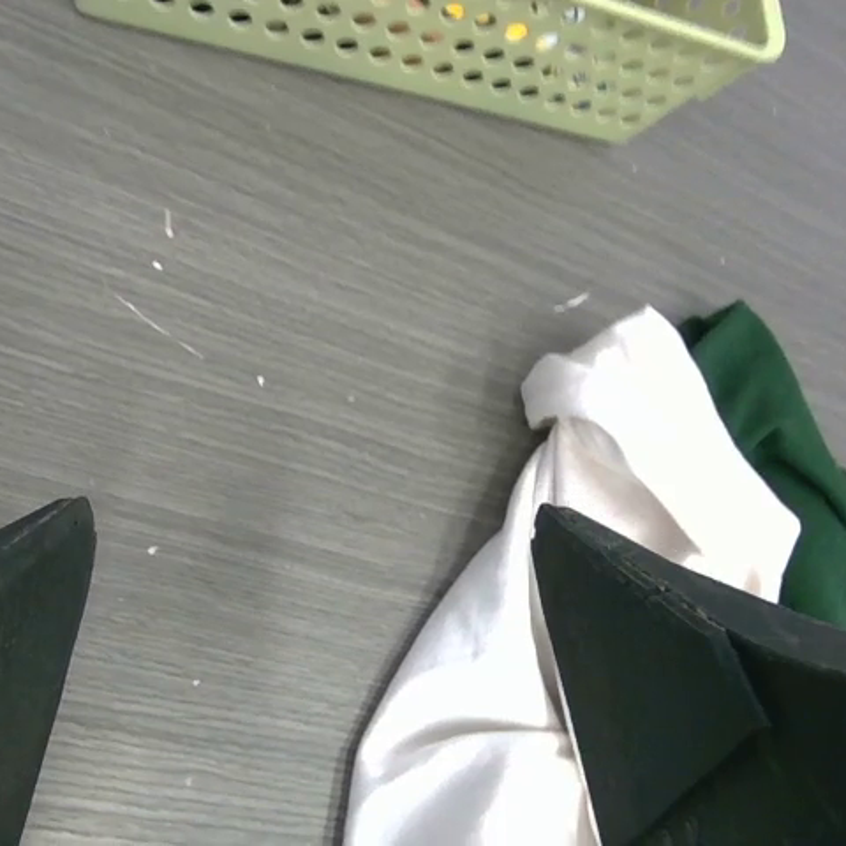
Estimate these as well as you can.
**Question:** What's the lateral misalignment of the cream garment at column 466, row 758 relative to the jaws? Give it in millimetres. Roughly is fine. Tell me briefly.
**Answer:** Looks like 51 millimeters right.

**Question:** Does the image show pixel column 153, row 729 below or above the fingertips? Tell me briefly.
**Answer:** Pixel column 153, row 729 appears below the fingertips in the image.

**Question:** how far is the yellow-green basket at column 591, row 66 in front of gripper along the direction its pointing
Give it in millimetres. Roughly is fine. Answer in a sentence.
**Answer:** That'd be 236 millimeters.

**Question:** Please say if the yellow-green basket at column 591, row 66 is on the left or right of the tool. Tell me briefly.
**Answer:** right

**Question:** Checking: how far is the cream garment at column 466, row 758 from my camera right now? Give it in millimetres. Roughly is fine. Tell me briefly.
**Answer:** Roughly 256 millimeters.

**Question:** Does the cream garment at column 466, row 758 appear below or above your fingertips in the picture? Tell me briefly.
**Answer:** The cream garment at column 466, row 758 appears below the fingertips in the picture.

